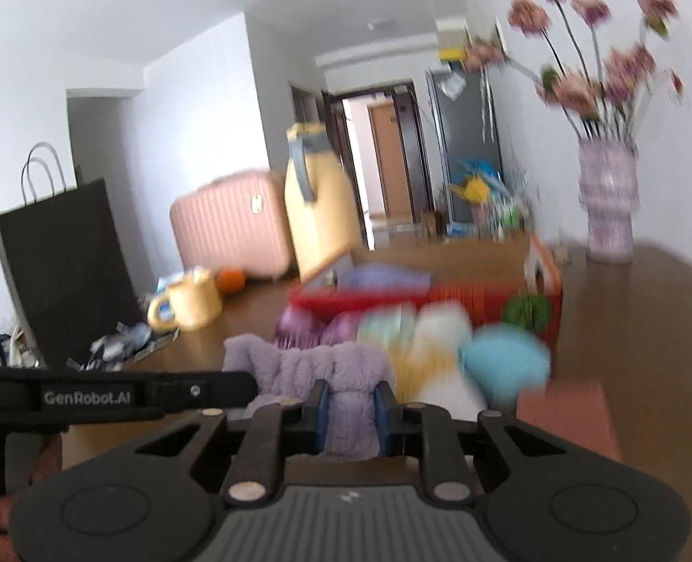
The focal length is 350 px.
Which object has the greater depth, point (248, 151) or point (301, 446)?
point (248, 151)
Which lies at a shorter distance from the camera: point (196, 351) or point (519, 358)?
point (519, 358)
what is distance of point (100, 285) to the camera
Use millimeters.
569 millimeters
